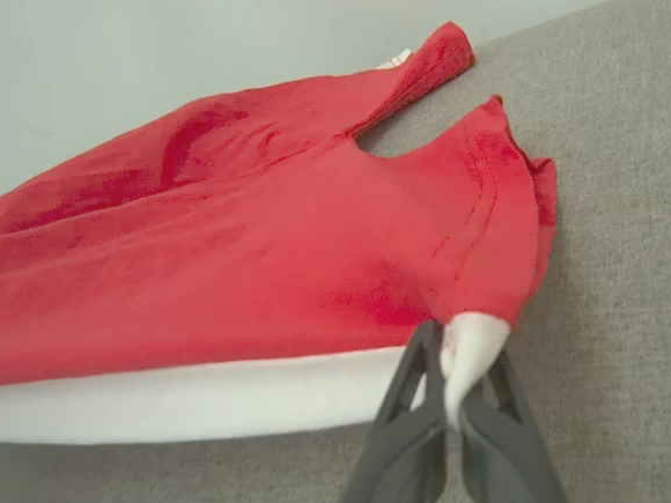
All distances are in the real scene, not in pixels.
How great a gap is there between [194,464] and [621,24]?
0.809 feet

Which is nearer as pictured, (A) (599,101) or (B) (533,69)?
(A) (599,101)

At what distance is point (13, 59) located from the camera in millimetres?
678

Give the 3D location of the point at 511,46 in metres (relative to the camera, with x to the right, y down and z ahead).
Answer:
(0.087, -0.104, 0.280)

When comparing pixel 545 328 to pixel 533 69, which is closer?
pixel 545 328

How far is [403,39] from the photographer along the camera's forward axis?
1.633ft

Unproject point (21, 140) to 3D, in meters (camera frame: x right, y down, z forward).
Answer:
(-0.370, -0.132, 0.782)

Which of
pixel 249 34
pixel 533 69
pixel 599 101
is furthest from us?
pixel 249 34

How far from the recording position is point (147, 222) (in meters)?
0.272

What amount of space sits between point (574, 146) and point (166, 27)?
48.1 cm

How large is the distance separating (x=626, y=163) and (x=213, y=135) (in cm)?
23.8

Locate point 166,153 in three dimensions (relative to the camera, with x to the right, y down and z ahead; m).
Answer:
(-0.087, -0.051, 0.330)

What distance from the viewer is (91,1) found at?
0.587 m

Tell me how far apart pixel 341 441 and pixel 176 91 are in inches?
21.33

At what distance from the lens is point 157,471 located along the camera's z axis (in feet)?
0.657

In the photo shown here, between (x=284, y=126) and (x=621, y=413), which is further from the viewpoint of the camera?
(x=284, y=126)

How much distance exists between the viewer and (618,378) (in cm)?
12.8

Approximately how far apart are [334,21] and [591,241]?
408 mm

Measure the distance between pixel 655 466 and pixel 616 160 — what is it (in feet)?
0.348

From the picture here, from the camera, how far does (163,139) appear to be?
337mm

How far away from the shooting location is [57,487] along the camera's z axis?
0.226 metres

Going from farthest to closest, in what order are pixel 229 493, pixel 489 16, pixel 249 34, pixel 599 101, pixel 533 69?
pixel 249 34
pixel 489 16
pixel 533 69
pixel 599 101
pixel 229 493

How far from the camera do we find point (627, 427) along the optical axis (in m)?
0.120
